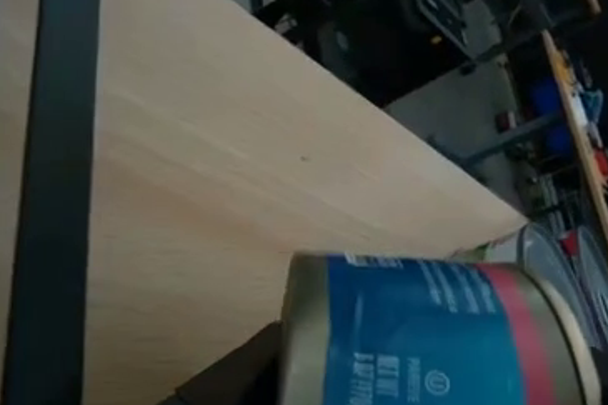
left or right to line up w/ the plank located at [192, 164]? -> Hmm, left.
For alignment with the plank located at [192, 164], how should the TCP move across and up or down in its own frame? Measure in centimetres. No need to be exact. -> Move 6 cm left and 3 cm up.
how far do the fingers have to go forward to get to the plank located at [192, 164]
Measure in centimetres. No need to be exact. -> Around 5 cm forward.
